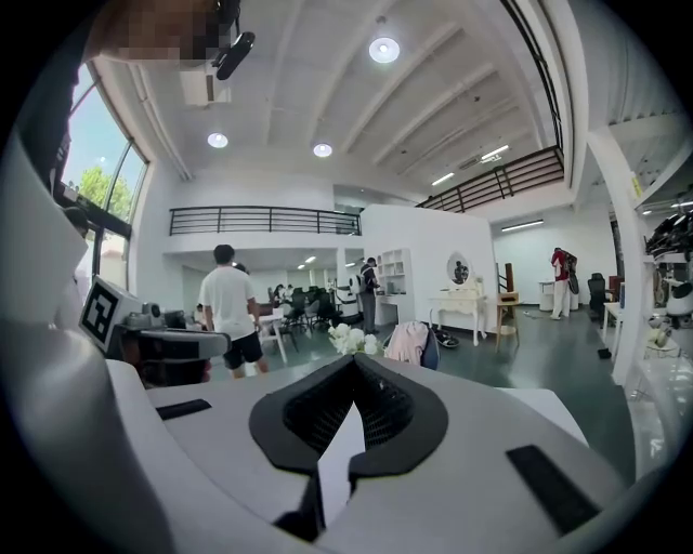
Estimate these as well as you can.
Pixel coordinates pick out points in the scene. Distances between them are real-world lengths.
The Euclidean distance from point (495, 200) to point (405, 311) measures 11.9 ft.
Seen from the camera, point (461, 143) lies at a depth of 14.3 ft.
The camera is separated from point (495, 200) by 10.1 ft.
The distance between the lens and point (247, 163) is 13.5 ft.
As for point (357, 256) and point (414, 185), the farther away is point (414, 185).
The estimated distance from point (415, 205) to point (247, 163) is 23.0 ft.
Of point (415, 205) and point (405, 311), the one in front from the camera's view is point (405, 311).
